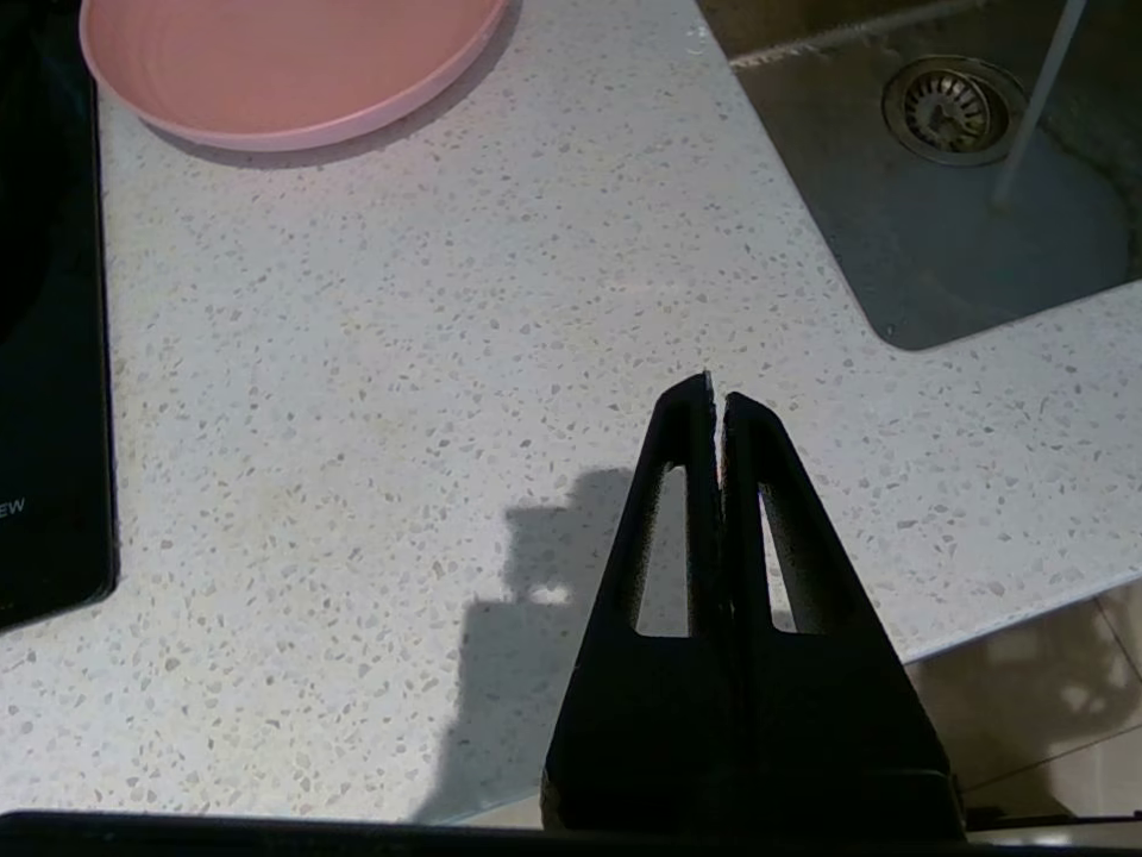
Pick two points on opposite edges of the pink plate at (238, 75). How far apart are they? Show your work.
True size: about 15.3 cm
Opposite edges: (94, 75), (459, 75)
Size in pixels = 459 - 94 = 365 px
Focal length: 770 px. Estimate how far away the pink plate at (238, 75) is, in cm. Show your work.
Depth = focal length * true size / size in pixels = 770 * 15.3 / 365 = 32.3 cm
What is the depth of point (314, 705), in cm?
25.3
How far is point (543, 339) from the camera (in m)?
0.30
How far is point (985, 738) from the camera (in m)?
1.00
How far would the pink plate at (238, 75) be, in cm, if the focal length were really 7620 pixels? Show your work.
Depth = focal length * true size / size in pixels = 7620 * 15.3 / 365 = 319.4 cm
